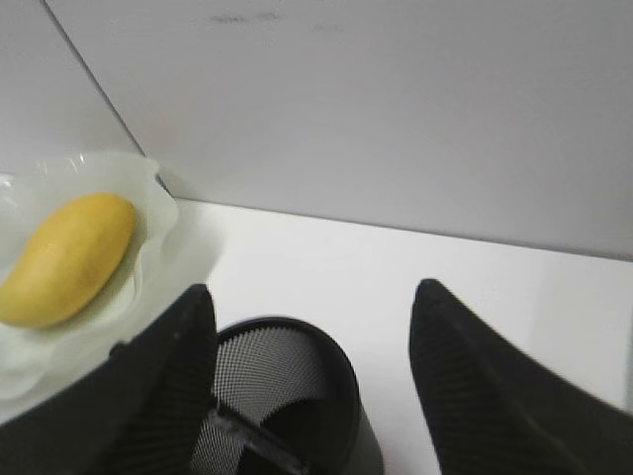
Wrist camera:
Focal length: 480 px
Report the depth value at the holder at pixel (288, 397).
25.2 cm
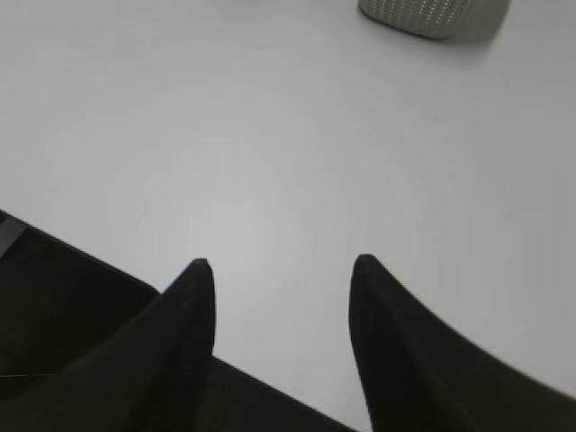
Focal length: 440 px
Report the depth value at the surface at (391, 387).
8.7 cm
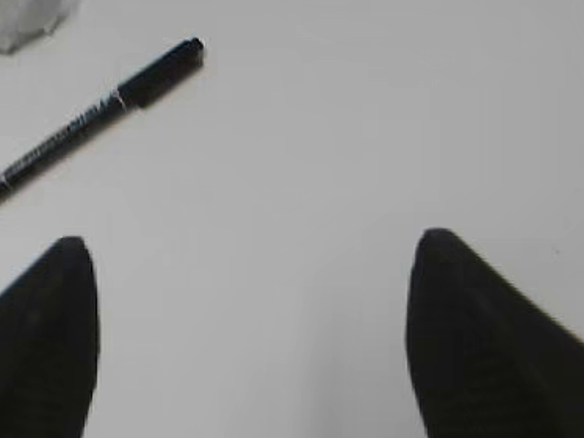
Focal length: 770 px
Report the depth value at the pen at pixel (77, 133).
34.2 cm
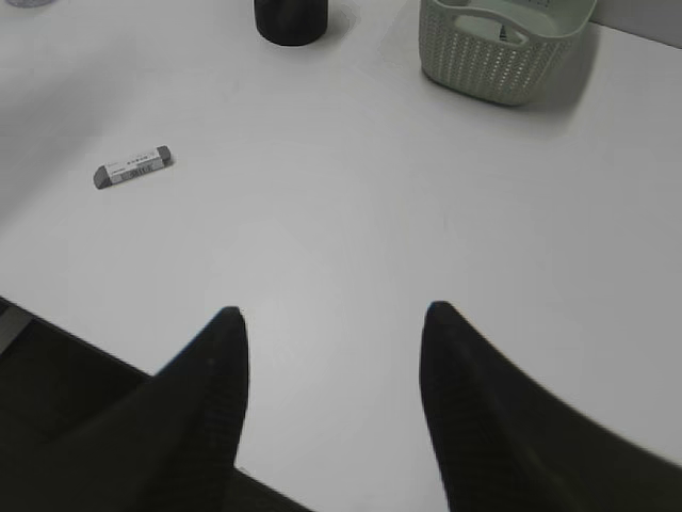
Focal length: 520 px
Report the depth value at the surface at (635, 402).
35.5 cm
